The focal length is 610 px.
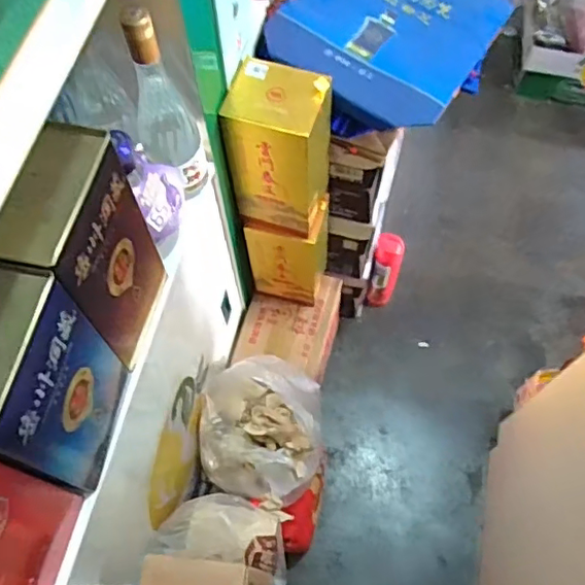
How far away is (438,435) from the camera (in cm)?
149.8

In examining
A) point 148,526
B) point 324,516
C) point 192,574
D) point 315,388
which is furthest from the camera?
point 324,516

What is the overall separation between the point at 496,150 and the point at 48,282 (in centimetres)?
154.9

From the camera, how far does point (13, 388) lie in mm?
475

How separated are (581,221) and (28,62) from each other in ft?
5.237

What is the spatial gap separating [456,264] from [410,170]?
32.3 cm

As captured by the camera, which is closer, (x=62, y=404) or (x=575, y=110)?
(x=62, y=404)

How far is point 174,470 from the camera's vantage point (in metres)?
1.014

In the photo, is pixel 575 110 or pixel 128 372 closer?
pixel 128 372

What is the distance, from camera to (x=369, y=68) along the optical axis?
0.960 m

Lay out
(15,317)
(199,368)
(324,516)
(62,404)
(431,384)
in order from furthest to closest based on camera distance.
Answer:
(431,384) → (324,516) → (199,368) → (62,404) → (15,317)

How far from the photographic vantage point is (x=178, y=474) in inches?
40.94

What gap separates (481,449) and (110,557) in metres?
0.978

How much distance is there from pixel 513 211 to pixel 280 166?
1010 millimetres

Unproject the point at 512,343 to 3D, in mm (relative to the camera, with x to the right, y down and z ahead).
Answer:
(558, 129, 1561)

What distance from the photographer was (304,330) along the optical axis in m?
1.314

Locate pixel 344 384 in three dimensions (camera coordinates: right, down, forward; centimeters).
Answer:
(13.1, 23.2, 154.7)

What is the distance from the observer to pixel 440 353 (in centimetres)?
157.6

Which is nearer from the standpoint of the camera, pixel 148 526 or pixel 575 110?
pixel 148 526

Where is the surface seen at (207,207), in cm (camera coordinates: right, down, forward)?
(-12.7, -12.7, 91.6)

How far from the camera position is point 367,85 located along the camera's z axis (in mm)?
949

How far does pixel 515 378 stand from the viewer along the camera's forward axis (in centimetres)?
153.7

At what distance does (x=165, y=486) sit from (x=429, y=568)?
70.3 centimetres
